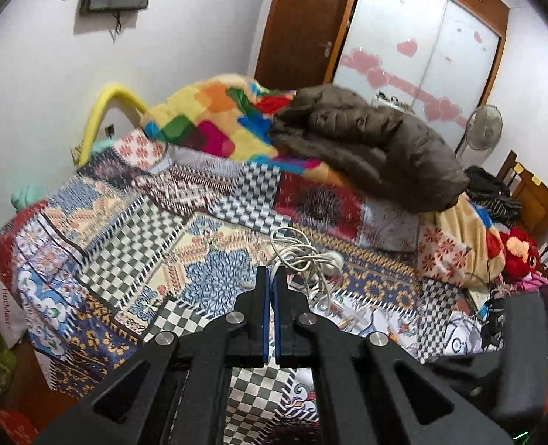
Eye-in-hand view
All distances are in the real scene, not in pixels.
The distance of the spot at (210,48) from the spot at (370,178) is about 1.838 m.
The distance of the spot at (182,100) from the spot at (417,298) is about 0.829 m.
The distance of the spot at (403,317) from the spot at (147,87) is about 1.617 m.
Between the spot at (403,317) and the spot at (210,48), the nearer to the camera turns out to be the spot at (403,317).
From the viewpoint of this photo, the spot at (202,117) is 0.596 m away.
